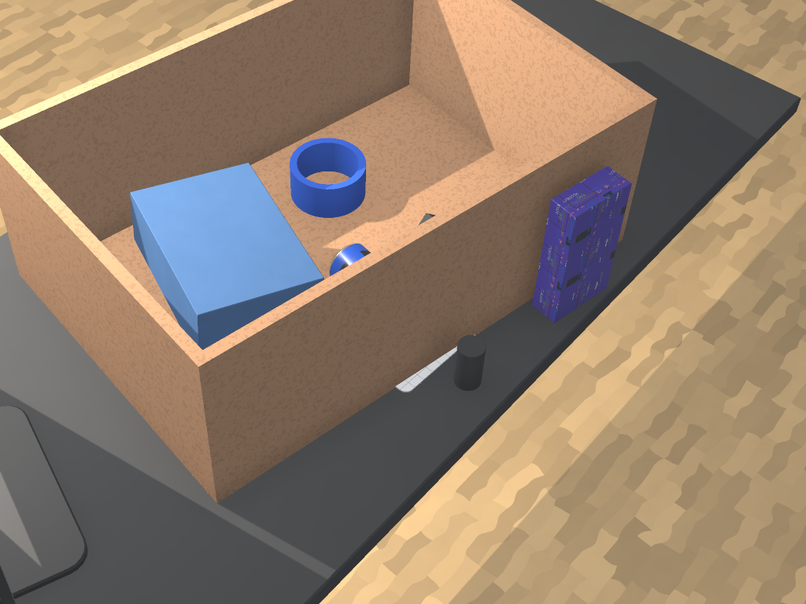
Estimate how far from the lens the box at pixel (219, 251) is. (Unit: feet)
About 4.2 ft.
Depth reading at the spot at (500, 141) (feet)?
About 5.2 ft.
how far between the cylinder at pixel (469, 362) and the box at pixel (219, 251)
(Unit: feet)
About 0.9 ft.
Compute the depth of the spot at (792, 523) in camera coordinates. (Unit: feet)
About 7.4 ft.
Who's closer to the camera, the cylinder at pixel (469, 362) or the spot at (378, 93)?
The cylinder at pixel (469, 362).
